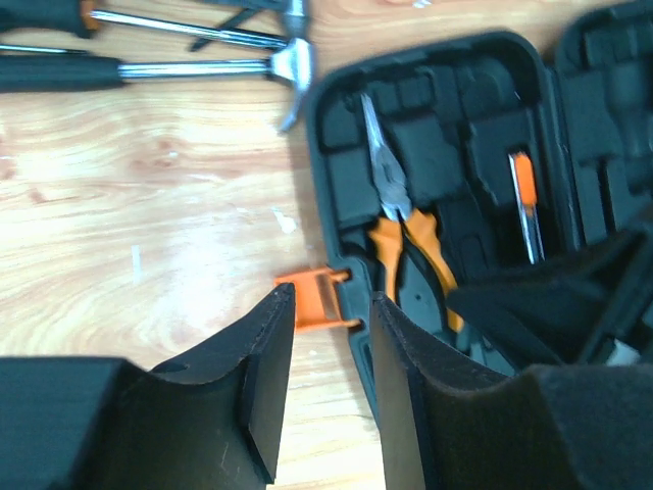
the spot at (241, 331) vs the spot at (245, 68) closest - The spot at (241, 331).
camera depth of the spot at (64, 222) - 9 inches.
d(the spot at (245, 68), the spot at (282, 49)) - 1 inch.
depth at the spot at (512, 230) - 10 inches.
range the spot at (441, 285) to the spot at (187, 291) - 6 inches.
